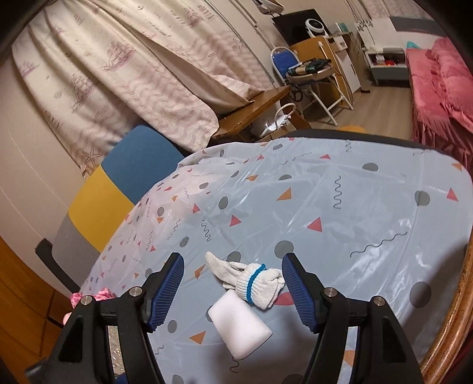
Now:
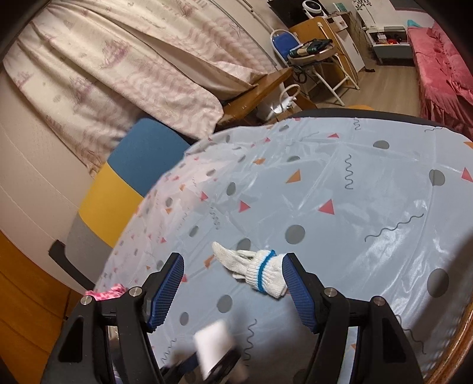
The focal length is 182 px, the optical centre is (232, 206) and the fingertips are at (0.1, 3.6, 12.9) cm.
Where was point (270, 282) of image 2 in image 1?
[258, 294]
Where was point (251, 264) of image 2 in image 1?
[241, 276]
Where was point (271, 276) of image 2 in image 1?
[260, 288]
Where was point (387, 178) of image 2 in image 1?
[374, 199]
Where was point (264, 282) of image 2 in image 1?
[252, 293]
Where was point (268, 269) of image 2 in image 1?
[258, 282]
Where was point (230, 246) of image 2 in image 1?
[221, 257]
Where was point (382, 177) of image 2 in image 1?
[369, 197]
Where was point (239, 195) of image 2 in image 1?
[230, 210]
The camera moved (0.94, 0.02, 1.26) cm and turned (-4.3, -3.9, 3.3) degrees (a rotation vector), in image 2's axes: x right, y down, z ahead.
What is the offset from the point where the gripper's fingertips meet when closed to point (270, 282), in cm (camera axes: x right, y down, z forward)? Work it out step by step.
In image 1: (258, 294)
Lens distortion: small
Corrected for the turn = (258, 294) rotated by (4.3, 3.9, -3.3) degrees = (274, 277)
Parallax in y = 277 - 282 = -5 px, too small to triangulate
Estimated depth ≈ 19.4 cm
Right of the camera ≈ 4.3 cm
Down from the camera ≈ 8.8 cm
From the fingertips = (right, down, depth) - fingertips = (4.3, 8.8, 19.4) - (0.1, 3.6, 12.9) = (4.2, 5.2, 6.5) cm
Between the fingers? no
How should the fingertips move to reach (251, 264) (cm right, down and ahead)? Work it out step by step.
In image 1: (241, 276)
Lens distortion: small
Corrected for the turn = (241, 276) rotated by (4.3, 3.9, -3.3) degrees = (257, 260)
Parallax in x = 257 - 251 = 6 px, too small to triangulate
Estimated depth ≈ 21.4 cm
Right of the camera ≈ 2.3 cm
Down from the camera ≈ 7.2 cm
From the fingertips = (right, down, depth) - fingertips = (2.3, 7.2, 21.4) - (0.1, 3.6, 12.9) = (2.2, 3.6, 8.5) cm
Between the fingers? no
